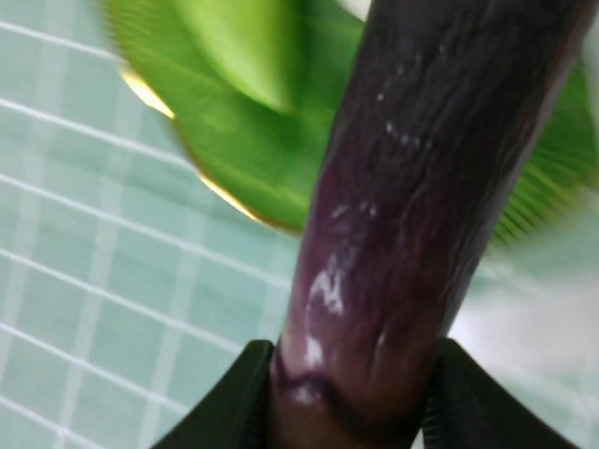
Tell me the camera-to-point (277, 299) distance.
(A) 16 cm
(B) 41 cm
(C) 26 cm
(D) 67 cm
C
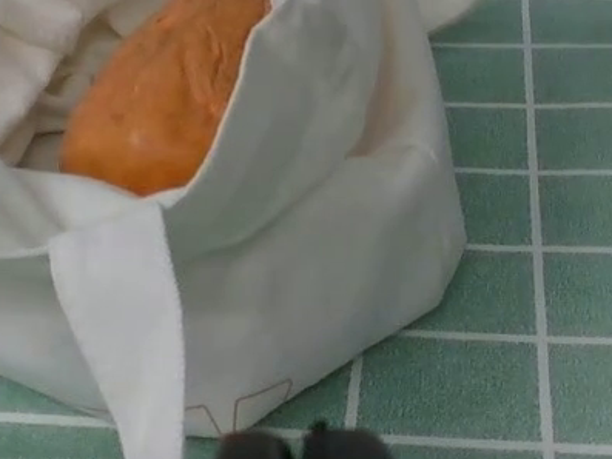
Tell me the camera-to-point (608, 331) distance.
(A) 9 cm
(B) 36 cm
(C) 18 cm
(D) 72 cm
B
